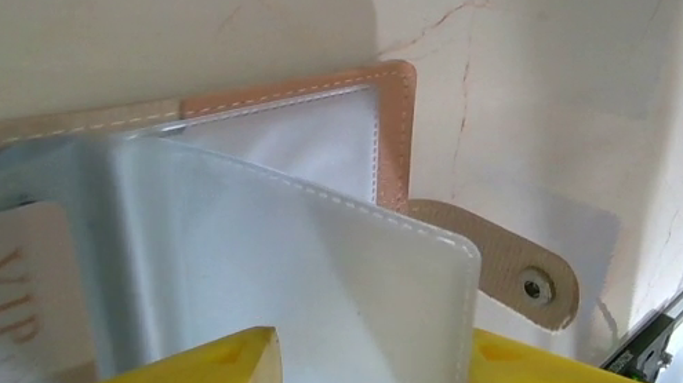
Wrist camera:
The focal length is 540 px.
Per the end effector's camera, does it need to go up or down to point at the pale card printed VIP seen at (x=6, y=298)?
up
How far should you strafe to line up with the pale card printed VIP seen at (x=6, y=298)?
left: 0.053 metres
